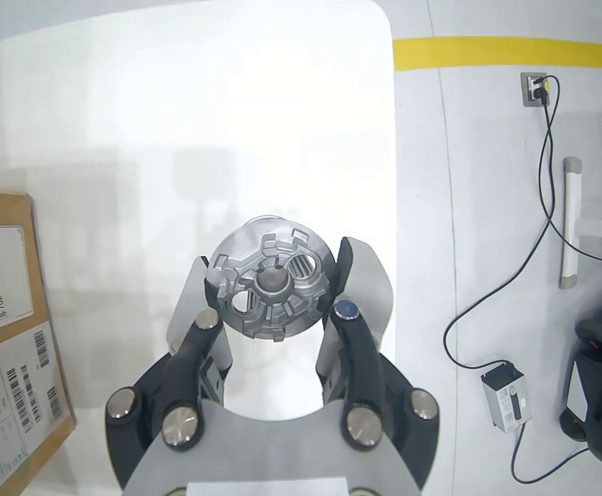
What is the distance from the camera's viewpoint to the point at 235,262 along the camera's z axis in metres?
0.10

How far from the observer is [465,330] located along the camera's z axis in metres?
0.89

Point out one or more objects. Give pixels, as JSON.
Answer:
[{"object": "cable", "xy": [541, 181]}]

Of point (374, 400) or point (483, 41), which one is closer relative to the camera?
point (374, 400)

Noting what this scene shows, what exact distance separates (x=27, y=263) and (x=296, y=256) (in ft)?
0.79

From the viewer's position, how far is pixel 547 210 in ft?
2.88

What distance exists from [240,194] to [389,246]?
140mm

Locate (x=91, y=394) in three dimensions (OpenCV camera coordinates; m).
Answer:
(-0.206, 0.146, 0.223)

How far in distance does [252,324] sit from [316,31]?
0.759 ft

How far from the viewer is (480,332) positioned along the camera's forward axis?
2.954ft

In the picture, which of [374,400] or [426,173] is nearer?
[374,400]

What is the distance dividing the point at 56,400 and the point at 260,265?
0.27m

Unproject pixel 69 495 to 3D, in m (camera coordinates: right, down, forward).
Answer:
(-0.265, 0.287, 0.239)

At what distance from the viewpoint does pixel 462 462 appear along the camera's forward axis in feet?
3.21

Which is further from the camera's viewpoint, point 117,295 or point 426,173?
point 426,173

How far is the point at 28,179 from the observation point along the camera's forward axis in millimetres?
186

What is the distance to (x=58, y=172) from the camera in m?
0.19

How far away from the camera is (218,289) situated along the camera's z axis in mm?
104
